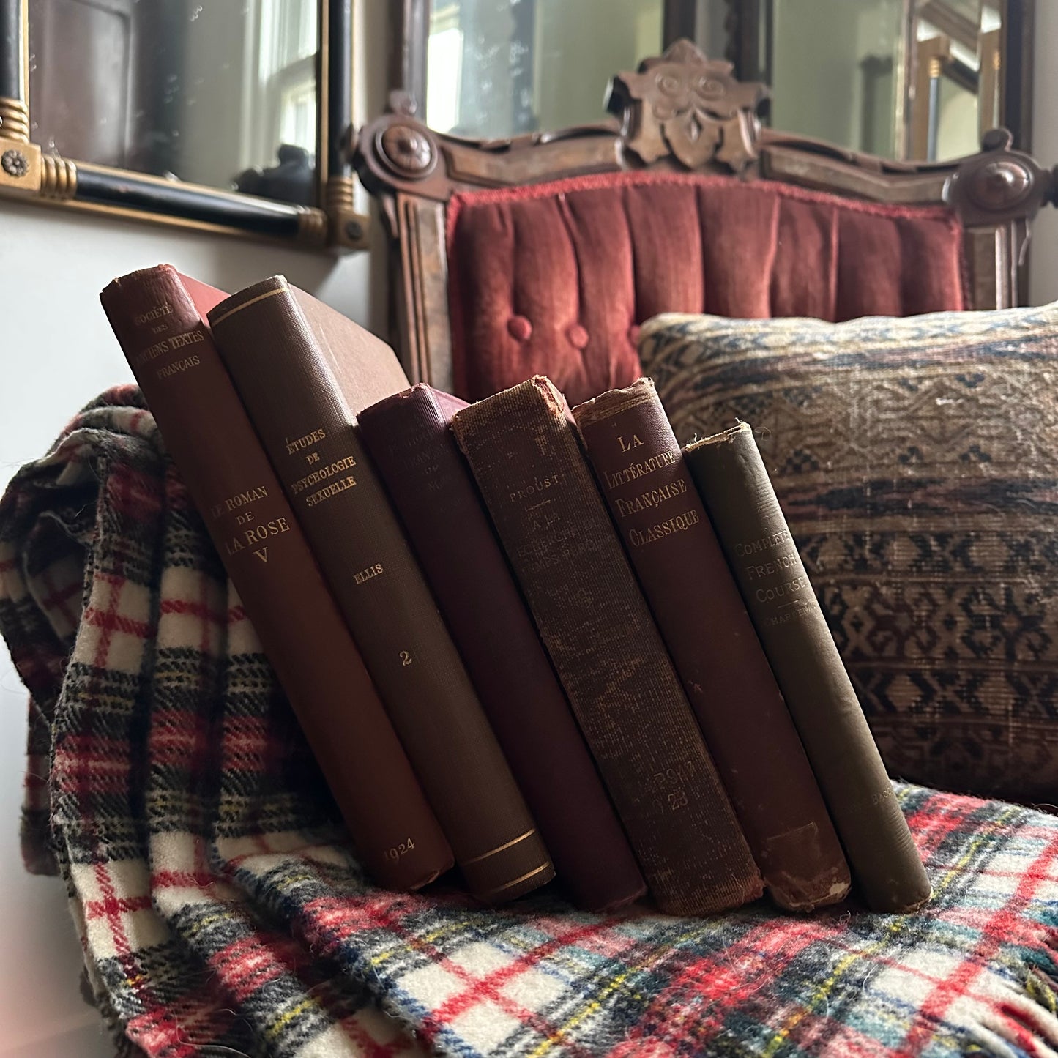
1. Estimate the physical length of the brown cloth book at (274, 573) from the picture. I need it in millimetres.
229mm, roughly.
2. Estimate the physical length of the dark red book at (497, 642) from the picture. I need it in millimetres.
188mm, roughly.
3. Estimate the physical length of the carved wooden rosette at (687, 110) from the picture. I need it in millimetres.
103mm, roughly.
4. Which is the far one, the carved wooden rosette at (687, 110) or the brown cloth book at (274, 573)?
The carved wooden rosette, I'd say.
5. Need depth of the dark red book at (497, 642) from the camera. I need it in millimetres.
That's 483mm.
